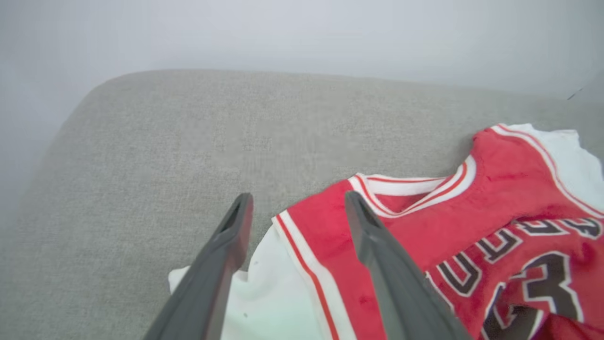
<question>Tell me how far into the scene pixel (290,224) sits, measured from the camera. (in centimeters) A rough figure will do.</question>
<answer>The camera is separated from pixel (290,224) by 20 centimeters.</answer>
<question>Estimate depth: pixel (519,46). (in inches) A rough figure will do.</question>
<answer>From the lens, pixel (519,46) is about 17 inches away.</answer>
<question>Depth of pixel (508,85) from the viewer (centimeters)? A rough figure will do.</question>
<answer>From the viewpoint of this photo, pixel (508,85) is 51 centimeters away.</answer>
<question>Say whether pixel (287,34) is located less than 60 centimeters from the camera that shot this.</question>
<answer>Yes.</answer>
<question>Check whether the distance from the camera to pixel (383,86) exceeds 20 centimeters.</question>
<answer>Yes.</answer>
